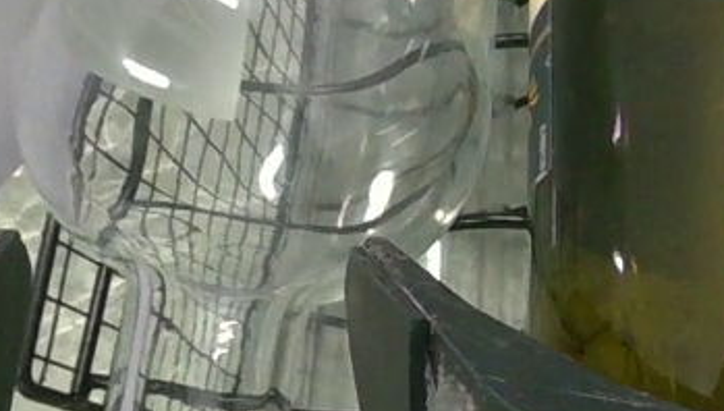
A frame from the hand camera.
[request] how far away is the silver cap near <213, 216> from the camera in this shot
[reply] Not visible
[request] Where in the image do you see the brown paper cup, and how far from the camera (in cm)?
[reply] Not in this picture
